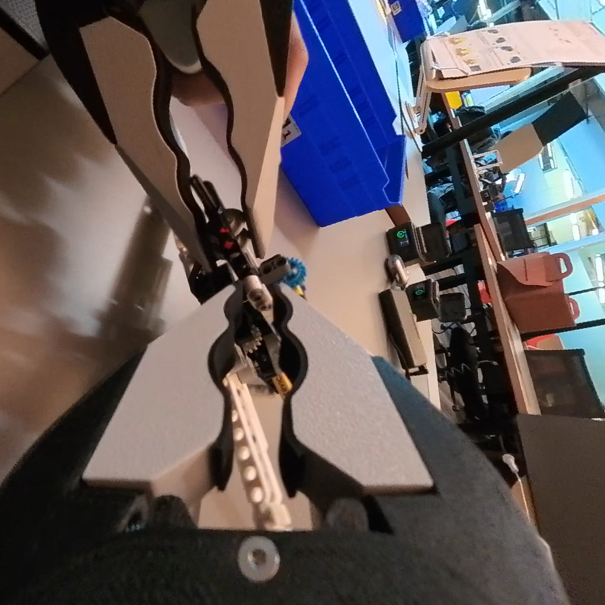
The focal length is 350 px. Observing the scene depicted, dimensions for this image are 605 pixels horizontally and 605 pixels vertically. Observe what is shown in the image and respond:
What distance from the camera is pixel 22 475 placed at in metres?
0.057

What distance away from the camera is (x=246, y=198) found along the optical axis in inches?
5.78

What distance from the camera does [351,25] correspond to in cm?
48.8

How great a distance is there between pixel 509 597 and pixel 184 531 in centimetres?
4.7

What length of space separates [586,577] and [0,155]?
55.3cm

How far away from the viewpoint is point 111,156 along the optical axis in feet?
0.740

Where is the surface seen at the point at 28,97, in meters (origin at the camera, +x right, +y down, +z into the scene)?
(-0.159, -0.119, 0.188)

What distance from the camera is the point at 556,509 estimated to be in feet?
1.237

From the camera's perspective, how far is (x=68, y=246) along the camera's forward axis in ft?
0.604

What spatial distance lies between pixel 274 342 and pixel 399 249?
23.47 inches

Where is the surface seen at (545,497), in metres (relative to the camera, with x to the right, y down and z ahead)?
(0.242, 0.201, 0.385)

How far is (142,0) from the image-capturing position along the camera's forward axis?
0.137 m

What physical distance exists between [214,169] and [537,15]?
6.610 m

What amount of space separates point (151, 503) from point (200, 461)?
1.1 centimetres

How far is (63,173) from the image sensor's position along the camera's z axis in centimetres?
19.4

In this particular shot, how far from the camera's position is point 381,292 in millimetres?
598

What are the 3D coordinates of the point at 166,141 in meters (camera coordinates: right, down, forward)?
(-0.056, -0.065, 0.139)

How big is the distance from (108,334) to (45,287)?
41 mm
